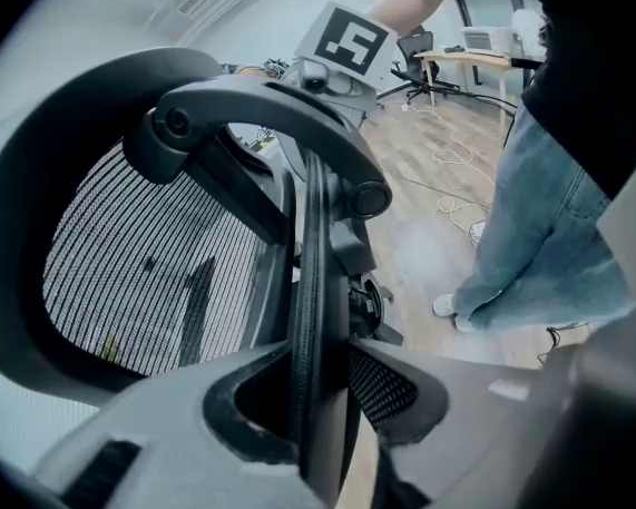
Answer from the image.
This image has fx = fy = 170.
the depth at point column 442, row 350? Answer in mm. 686 millimeters
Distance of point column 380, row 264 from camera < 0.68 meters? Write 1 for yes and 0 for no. 0
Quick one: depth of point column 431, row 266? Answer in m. 0.917 meters
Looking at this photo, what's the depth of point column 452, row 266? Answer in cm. 84.2 centimeters
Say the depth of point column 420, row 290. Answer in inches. 35.3 inches
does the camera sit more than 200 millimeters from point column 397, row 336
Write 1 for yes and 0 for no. 1
